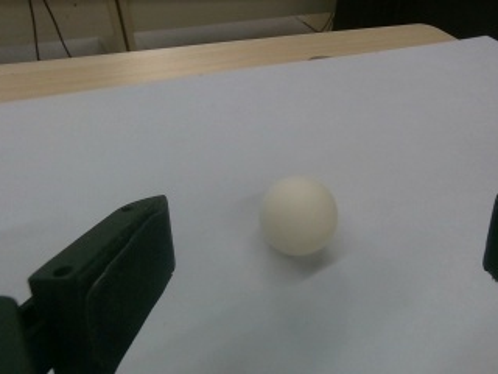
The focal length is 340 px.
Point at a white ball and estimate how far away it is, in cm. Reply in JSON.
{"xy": [299, 208], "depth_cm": 15.7}
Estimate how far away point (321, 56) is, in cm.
39.0
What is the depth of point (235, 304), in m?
0.156
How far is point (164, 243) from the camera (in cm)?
8.3
